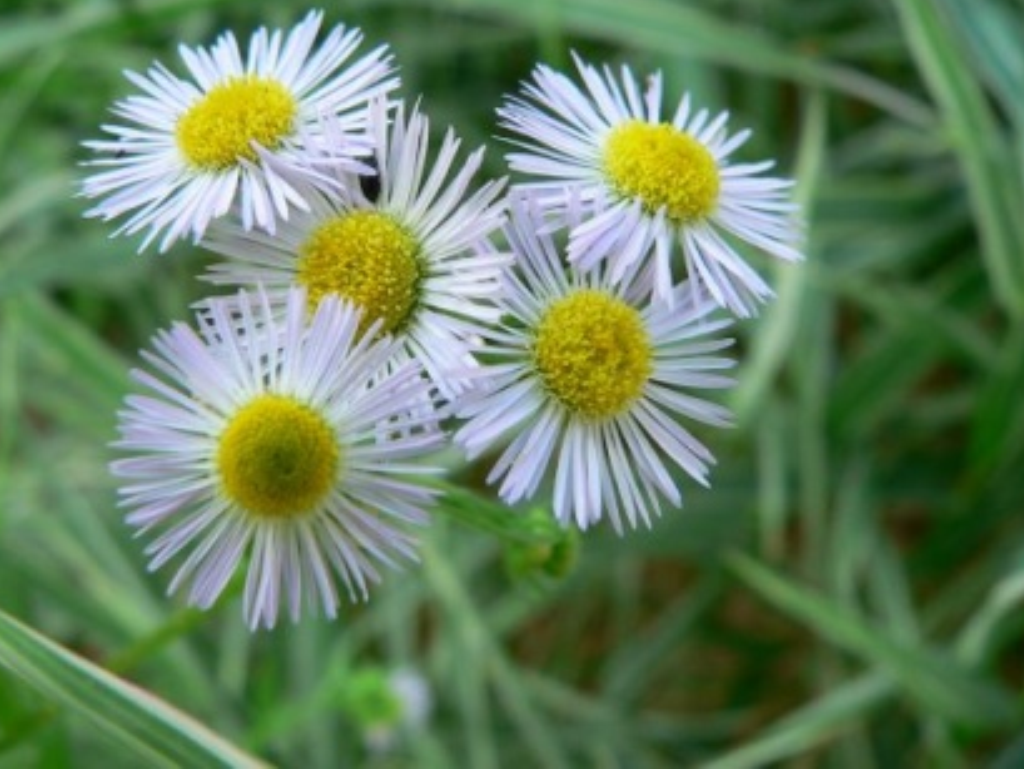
Along the camera's viewing axis, pixel <754, 201> is 13.4 centimeters out.
The depth of the fleabane flower head @ <276, 454> is 12.5 centimeters.
A string stretched from the flower cluster @ <414, 309> to the flower disc floret @ <592, 354> would measure 1.0 centimeters.
